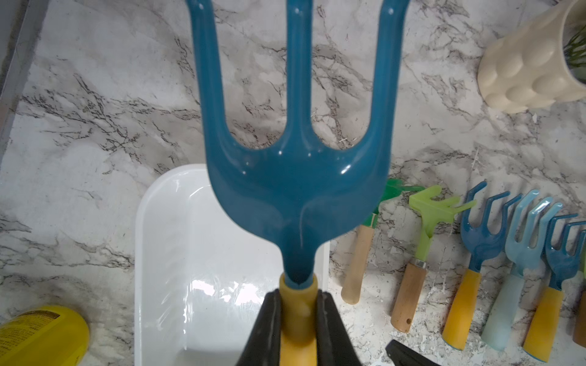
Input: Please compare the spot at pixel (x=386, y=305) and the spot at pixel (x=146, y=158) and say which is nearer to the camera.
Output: spot at pixel (x=146, y=158)
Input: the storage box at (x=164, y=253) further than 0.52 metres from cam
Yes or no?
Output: no
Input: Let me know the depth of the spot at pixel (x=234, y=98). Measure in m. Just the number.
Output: 0.232
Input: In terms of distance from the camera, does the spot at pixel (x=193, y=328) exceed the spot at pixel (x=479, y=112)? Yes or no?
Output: no
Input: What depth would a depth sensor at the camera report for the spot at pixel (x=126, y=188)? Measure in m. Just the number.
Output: 0.220
